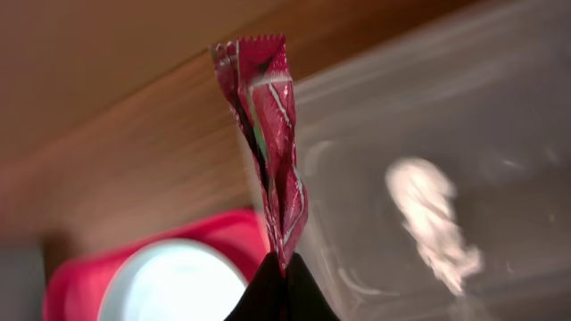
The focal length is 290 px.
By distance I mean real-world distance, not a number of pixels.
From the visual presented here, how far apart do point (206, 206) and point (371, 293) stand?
0.185 metres

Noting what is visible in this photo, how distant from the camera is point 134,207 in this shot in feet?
1.116

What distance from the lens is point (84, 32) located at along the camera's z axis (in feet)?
0.875

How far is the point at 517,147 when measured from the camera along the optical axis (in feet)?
0.801

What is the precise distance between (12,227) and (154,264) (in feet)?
0.807

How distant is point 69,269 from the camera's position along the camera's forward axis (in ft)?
1.093

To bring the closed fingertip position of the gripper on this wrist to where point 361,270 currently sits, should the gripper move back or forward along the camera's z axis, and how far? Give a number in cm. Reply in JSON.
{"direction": "forward", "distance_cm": 16.5}

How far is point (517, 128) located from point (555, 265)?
0.112m

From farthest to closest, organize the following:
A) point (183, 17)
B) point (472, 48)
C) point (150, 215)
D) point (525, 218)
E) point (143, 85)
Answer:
point (143, 85) → point (150, 215) → point (183, 17) → point (472, 48) → point (525, 218)

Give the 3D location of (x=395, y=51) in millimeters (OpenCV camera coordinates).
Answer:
(112, -108, 286)

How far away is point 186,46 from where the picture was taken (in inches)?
13.01

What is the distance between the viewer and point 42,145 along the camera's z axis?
396 millimetres

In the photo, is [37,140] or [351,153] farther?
[37,140]

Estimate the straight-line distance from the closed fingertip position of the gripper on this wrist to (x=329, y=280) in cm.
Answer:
19.2

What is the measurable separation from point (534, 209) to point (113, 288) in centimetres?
40.7

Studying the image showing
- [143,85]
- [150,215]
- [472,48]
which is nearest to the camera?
[472,48]

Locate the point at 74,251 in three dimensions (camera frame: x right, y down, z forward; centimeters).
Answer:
(-25.7, 11.3, 35.4)

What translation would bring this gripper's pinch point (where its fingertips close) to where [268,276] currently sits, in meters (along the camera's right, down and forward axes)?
(-0.004, -0.005, -0.021)

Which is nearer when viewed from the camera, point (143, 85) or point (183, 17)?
point (183, 17)

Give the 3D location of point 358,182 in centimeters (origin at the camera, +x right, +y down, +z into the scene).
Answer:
(7.2, 2.1, 27.5)

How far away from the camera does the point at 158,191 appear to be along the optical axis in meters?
0.334

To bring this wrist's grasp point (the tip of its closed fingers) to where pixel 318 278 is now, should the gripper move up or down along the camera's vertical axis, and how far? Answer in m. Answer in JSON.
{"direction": "down", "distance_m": 0.076}

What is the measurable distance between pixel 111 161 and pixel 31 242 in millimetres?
155

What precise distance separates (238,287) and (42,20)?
29.3 cm

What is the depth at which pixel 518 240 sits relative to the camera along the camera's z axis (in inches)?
9.20

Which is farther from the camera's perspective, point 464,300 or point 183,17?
point 183,17

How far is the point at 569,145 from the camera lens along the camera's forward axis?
235 millimetres
